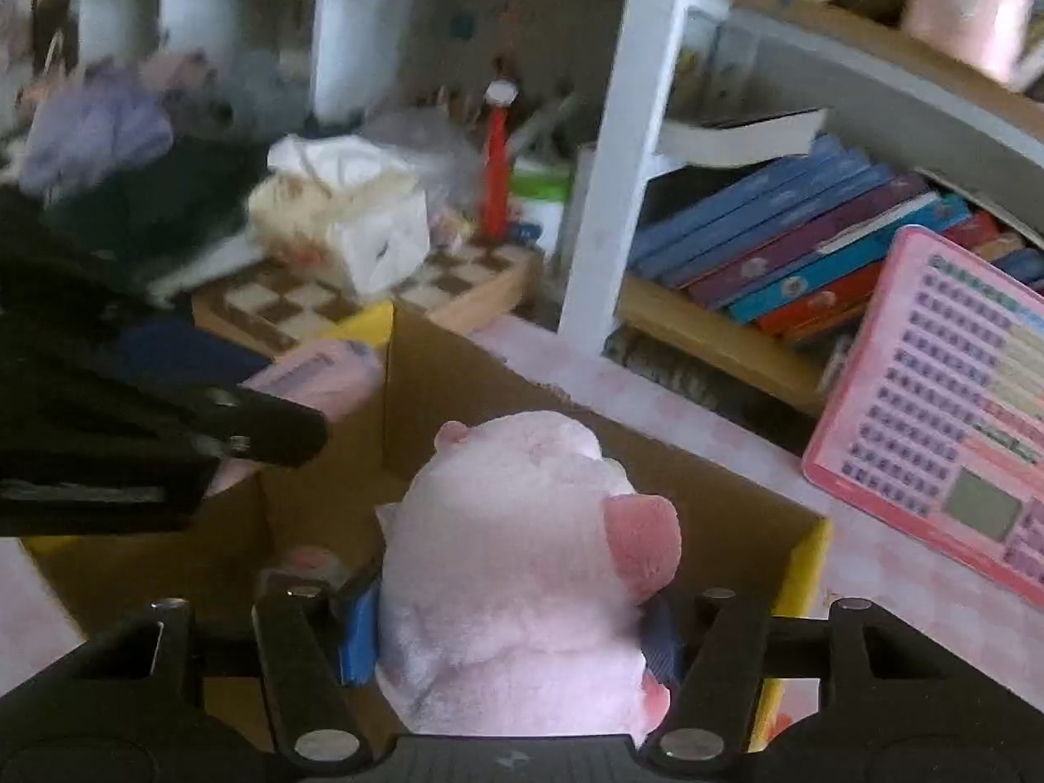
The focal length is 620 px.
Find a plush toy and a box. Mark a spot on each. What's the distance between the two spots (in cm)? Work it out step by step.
Plush toy: at (526, 552), depth ≈ 10.6 cm
Box: at (752, 540), depth ≈ 24.9 cm
Difference across the image ≈ 10.6 cm
Depth difference = 24.9 - 10.6 = 14.3 cm
Total distance = √(difference across the image² + depth difference²) = √(10.6² + 14.3²) = 17.8 cm
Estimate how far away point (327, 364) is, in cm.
18.7
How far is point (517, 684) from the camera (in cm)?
9.9
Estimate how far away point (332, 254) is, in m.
0.41
